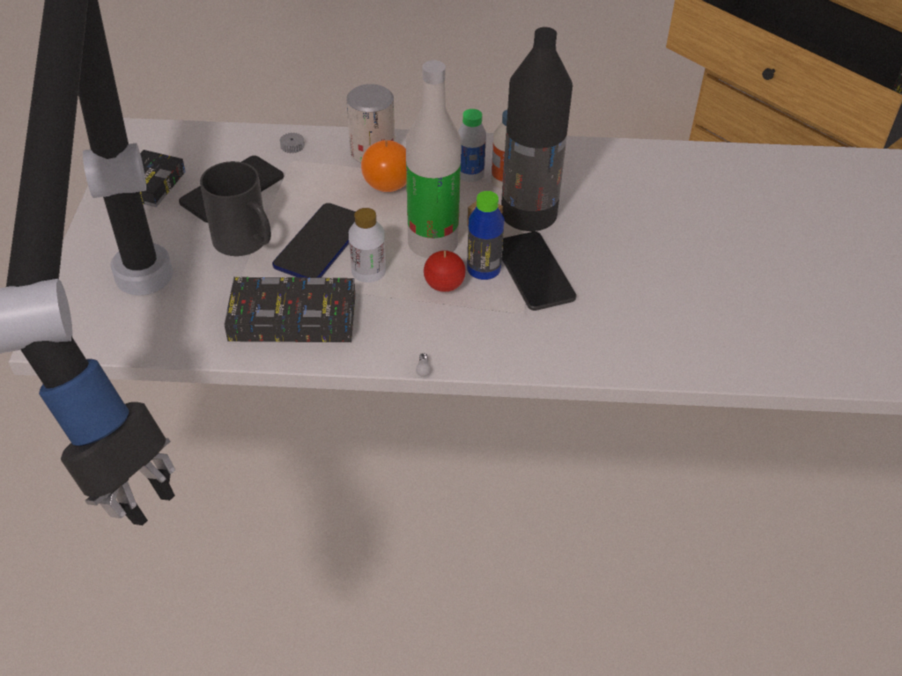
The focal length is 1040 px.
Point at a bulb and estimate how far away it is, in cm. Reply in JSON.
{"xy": [423, 365], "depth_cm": 136.2}
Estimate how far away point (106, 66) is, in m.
1.30
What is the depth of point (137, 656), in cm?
201.6
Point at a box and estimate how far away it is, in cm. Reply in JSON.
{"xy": [291, 310], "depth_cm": 140.5}
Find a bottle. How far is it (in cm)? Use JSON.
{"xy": [472, 146], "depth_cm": 160.3}
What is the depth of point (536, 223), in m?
1.56
